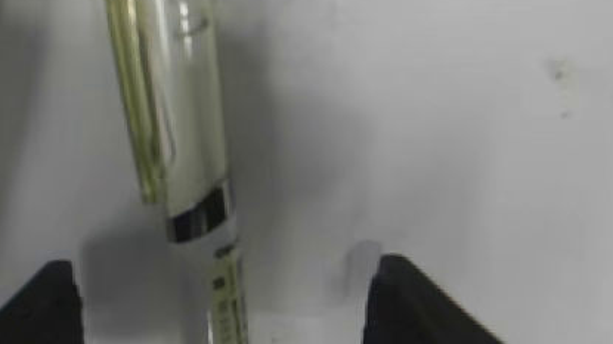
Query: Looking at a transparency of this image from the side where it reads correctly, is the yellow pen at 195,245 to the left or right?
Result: Left.
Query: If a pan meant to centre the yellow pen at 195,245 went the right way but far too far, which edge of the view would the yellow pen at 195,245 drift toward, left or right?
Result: Right.
